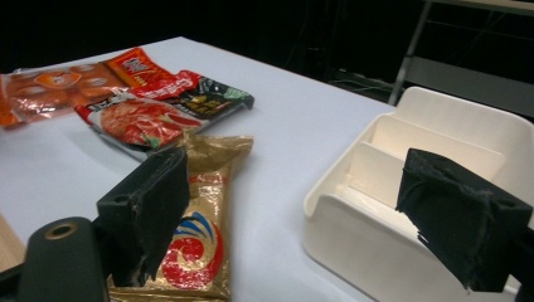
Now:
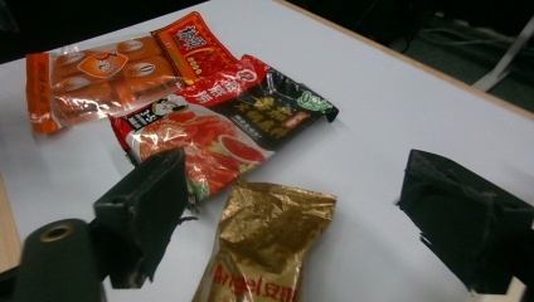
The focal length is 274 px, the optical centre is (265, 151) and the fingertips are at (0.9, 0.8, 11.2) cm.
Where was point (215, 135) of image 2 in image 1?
[162, 112]
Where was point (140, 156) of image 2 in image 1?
[101, 126]
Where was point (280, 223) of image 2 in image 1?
[214, 156]
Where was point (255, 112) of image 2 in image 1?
[192, 103]
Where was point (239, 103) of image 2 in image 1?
[180, 99]
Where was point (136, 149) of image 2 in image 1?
[98, 122]
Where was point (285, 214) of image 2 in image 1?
[218, 152]
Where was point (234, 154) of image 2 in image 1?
[178, 122]
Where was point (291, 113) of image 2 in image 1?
[220, 103]
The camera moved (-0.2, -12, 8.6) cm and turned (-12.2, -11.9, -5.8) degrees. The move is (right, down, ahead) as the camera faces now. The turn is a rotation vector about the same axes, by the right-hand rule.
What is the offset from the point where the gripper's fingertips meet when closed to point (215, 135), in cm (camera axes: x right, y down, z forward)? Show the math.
Match in image 1: (162, 112)
Lens distortion: small
Without the rotation = (162, 112) rotated by (12.2, 11.9, 5.8) degrees = (227, 46)
Disparity in y = 46 − 135 = -89 px
Pixels from centre = 46 − 151 = -105 px
Depth = (focal length × move down − pixels from centre × move ahead) ÷ disparity = (274 × (-12) − (-105) × 8.6) ÷ (-89) = (-3288 − (-903)) ÷ (-89) = -2385 ÷ (-89) = 26.8 cm
Right of the camera = (x − centre x) × depth ÷ focal length = (215 − 265) × 26.8 ÷ 274 = -4.9 cm
Down from the camera = (y − centre y) × depth ÷ focal length = (135 − 151) × 26.8 ÷ 274 = -1.6 cm
Offset = (right, down, depth) − fingertips = (-4.9, -1.6, 26.8) − (0.9, 0.8, 11.2) = (-5.8, -2.4, 15.6) cm
Between the fingers? no
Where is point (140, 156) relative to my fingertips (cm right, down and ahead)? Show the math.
Match in image 1: (101, 126)
Lens distortion: small
Without the rotation = (101, 126) rotated by (12.2, 11.9, 5.8) degrees = (171, 57)
Disparity in y = 57 − 156 = -99 px
Pixels from centre = 57 − 151 = -94 px
Depth = (focal length × move down − pixels from centre × move ahead) ÷ disparity = (274 × (-12) − (-94) × 8.6) ÷ (-99) = (-3288 − (-808.4)) ÷ (-99) = -2479.6 ÷ (-99) = 25.0 cm
Right of the camera = (x − centre x) × depth ÷ focal length = (140 − 265) × 25.0 ÷ 274 = -11.4 cm
Down from the camera = (y − centre y) × depth ÷ focal length = (156 − 151) × 25.0 ÷ 274 = 0.5 cm
Offset = (right, down, depth) − fingertips = (-11.4, 0.5, 25.0) − (0.9, 0.8, 11.2) = (-12.3, -0.3, 13.8) cm
Between the fingers? no
